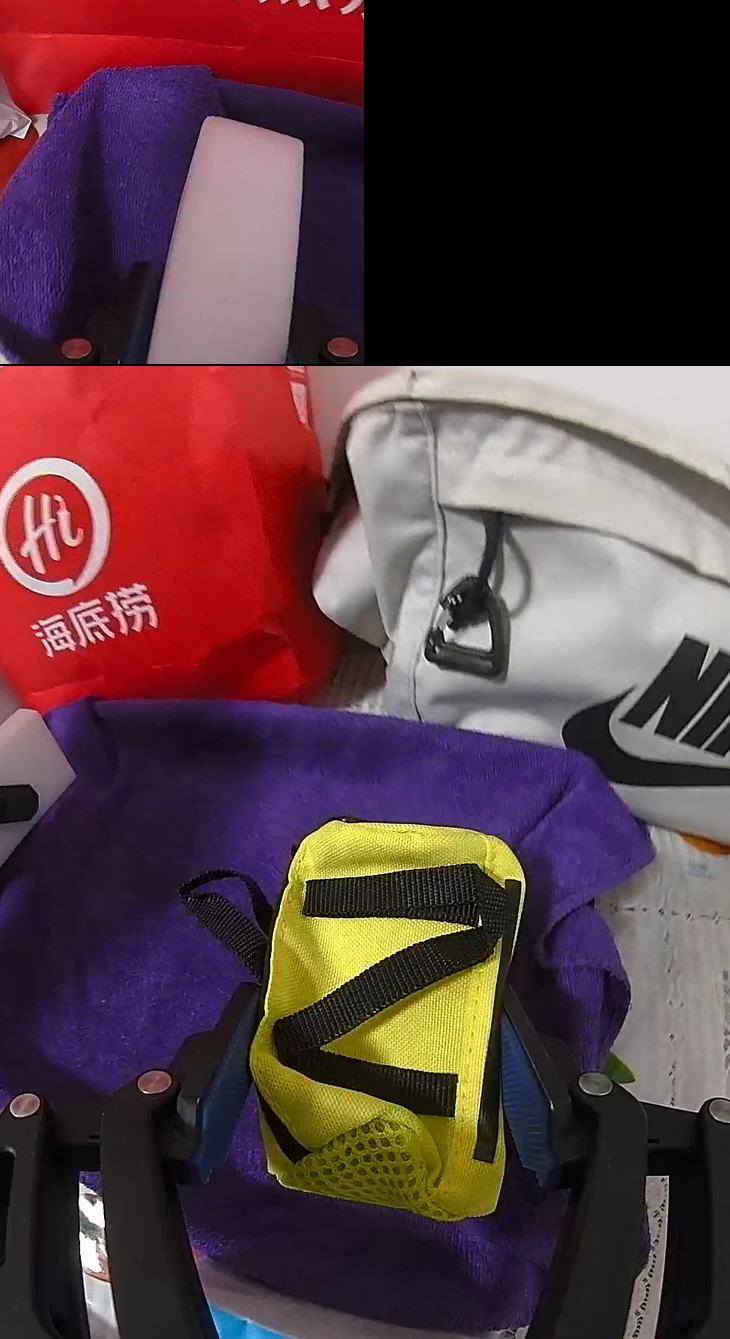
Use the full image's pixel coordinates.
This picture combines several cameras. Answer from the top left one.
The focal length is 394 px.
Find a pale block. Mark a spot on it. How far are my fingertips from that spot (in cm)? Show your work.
Where the fingertips would meet: pixel (206, 276), depth ≈ 13.1 cm
Pale block: pixel (226, 279), depth ≈ 9.0 cm
Ahead = object depth - fingertip depth = 9.0 - 13.1 = -4.1 cm
Right of the fingertips ≈ 0.5 cm
Down from the fingertips ≈ -1.0 cm
Distance = √(ahead² + right² + down²) = √((-4.1)² + 0.5² + (-1.0)²) = 4.2 cm
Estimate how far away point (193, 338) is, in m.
0.083
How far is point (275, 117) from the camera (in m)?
0.164
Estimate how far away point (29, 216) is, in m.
0.116
